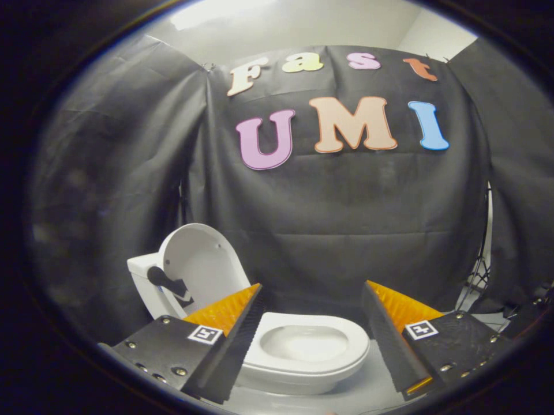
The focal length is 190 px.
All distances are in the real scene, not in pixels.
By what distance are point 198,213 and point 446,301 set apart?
145.3 centimetres

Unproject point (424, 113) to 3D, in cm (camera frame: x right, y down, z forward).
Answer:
(66.3, -54.0, 58.6)

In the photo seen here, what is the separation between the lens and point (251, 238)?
0.953 meters

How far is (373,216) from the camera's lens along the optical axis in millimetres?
723

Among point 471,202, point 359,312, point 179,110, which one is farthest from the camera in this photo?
point 179,110

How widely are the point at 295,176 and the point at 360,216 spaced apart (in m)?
0.351

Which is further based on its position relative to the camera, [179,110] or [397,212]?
[179,110]

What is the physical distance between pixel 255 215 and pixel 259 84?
87.6cm

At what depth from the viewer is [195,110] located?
0.981 meters

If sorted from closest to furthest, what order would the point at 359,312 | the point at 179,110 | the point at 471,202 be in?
the point at 471,202 < the point at 359,312 < the point at 179,110

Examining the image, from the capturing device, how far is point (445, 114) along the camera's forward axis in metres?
0.535

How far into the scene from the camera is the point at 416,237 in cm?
64.8

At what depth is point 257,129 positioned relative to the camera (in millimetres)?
914

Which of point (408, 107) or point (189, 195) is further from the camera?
point (189, 195)

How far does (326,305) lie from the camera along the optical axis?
81.2cm

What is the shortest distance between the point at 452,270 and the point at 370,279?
1.480 ft

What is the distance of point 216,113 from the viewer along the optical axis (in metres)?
1.012

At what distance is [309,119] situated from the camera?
0.804m

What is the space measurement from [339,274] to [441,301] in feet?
2.091

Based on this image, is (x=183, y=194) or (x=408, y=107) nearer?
(x=408, y=107)

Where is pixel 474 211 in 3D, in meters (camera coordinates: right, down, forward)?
(0.907, 0.006, 0.523)

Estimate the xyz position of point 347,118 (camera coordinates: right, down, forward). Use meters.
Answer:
(0.298, -0.475, 0.735)

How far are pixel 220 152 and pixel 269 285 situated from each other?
864mm
